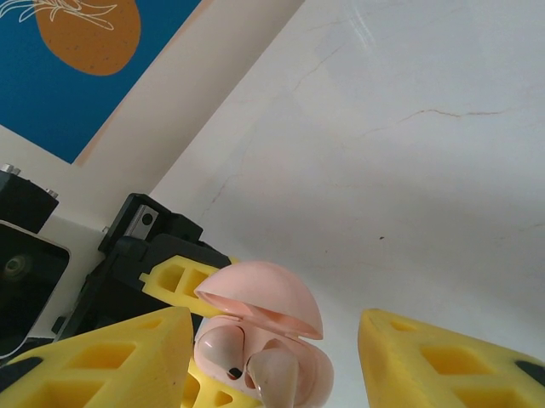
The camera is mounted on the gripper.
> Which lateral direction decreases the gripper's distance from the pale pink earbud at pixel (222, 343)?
Left
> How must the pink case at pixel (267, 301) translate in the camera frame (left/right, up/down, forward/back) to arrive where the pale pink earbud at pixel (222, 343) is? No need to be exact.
13 mm left, then 14 mm down, then 3 mm forward
